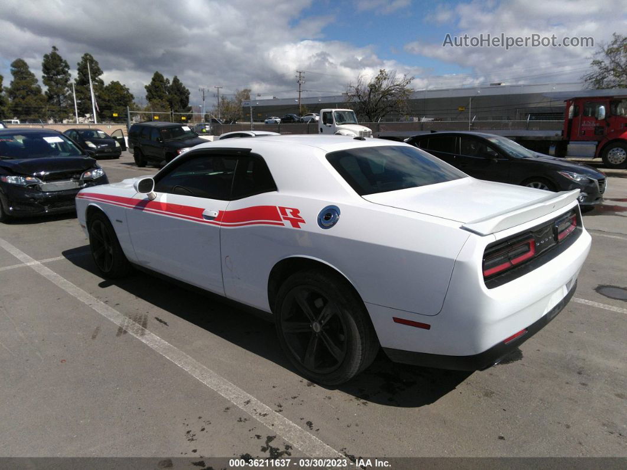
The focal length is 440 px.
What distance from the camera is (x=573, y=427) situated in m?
2.57

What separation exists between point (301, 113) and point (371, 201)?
239 feet

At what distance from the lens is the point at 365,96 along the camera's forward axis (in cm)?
3959

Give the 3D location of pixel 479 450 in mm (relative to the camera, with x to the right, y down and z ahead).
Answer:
(898, 1168, 2395)

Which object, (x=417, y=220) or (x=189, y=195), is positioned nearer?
(x=417, y=220)

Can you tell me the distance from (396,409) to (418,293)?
0.89 metres

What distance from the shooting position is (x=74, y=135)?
22.8 meters

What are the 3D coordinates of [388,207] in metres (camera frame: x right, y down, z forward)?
(0.45, -0.17, 2.68)

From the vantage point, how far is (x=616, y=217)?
8227 millimetres

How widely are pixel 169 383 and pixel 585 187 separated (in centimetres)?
766

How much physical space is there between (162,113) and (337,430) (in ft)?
141

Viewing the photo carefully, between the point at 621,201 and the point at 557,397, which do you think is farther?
the point at 621,201

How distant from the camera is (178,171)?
409 cm

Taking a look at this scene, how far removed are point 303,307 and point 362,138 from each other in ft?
5.54

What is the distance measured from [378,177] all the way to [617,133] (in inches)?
604

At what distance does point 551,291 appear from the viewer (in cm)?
266

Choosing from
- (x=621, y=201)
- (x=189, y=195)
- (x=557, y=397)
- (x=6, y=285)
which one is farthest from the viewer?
(x=621, y=201)

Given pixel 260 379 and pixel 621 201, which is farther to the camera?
pixel 621 201

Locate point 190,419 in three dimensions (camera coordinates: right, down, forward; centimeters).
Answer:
(-75, 113, 270)

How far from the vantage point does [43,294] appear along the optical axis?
4848mm

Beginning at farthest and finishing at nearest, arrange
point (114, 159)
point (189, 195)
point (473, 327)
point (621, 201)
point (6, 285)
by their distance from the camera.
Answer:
point (114, 159) → point (621, 201) → point (6, 285) → point (189, 195) → point (473, 327)

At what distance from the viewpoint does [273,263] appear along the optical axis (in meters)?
3.05

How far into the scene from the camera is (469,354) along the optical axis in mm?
2346
